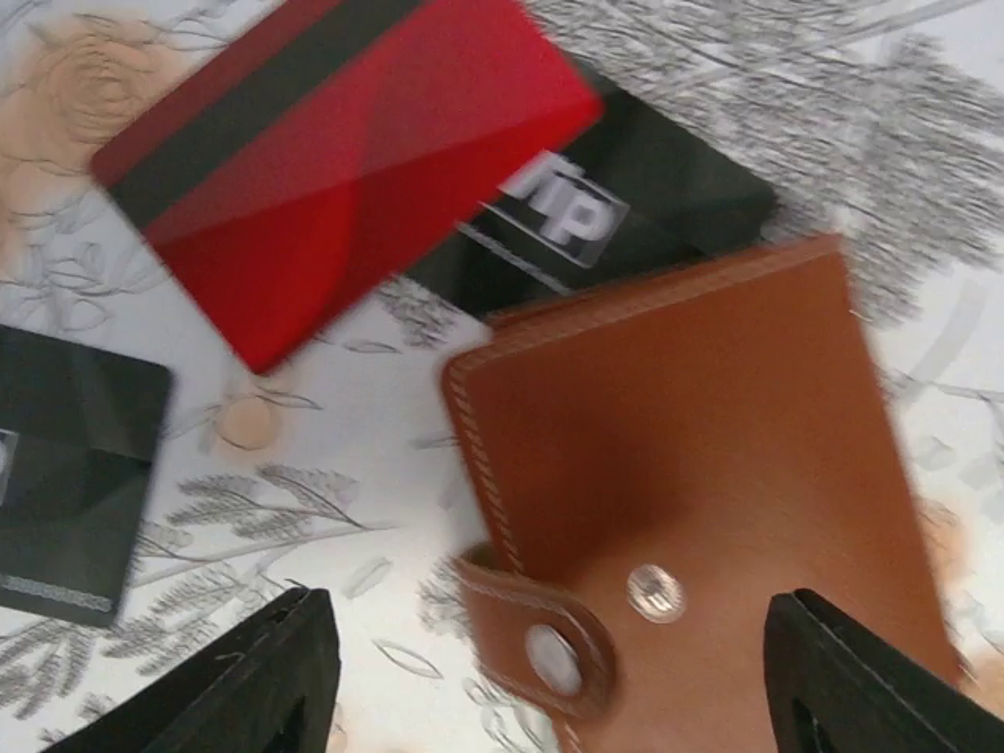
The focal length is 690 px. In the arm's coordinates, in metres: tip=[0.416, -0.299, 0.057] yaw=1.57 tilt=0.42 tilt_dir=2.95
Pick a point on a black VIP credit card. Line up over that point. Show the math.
Black VIP credit card: at (15, 415)
Where the gripper would land: (547, 589)
Offset right in the image ≈ -0.101 m
Offset up in the image ≈ 0.028 m
Image right, in the arm's axes = (cos(yaw), sin(yaw)) = (cos(1.57), sin(1.57)) = (0.001, 1.000)
Image up, in the arm's axes = (-sin(yaw), cos(yaw)) = (-1.000, 0.001)
Move = offset right × image right + offset up × image up = -0.101 × (0.001, 1.000) + 0.028 × (-1.000, 0.001) = (-0.028, -0.101) m
Goal = tip + move = (0.416, -0.299) + (-0.028, -0.101) = (0.388, -0.400) m
Distance to move = √((-0.028)² + (-0.101)²) = 0.105 m
Lined up to begin with (within 0.02 m)? 0.105 ≥ 0.02, so no
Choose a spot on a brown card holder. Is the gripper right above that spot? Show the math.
Brown card holder: at (666, 402)
Where the gripper would land: (547, 589)
Offset right in the image ≈ 0.023 m
Offset up in the image ≈ 0.029 m
Image right, in the arm's axes = (cos(yaw), sin(yaw)) = (cos(1.57), sin(1.57)) = (0.001, 1.000)
Image up, in the arm's axes = (-sin(yaw), cos(yaw)) = (-1.000, 0.001)
Move = offset right × image right + offset up × image up = 0.023 × (0.001, 1.000) + 0.029 × (-1.000, 0.001) = (-0.029, 0.023) m
Goal = tip + move = (0.416, -0.299) + (-0.029, 0.023) = (0.387, -0.276) m
Distance to move = √((-0.029)² + 0.023²) = 0.037 m
Lined up (within 0.02 m)? 0.037 ≥ 0.02, so no
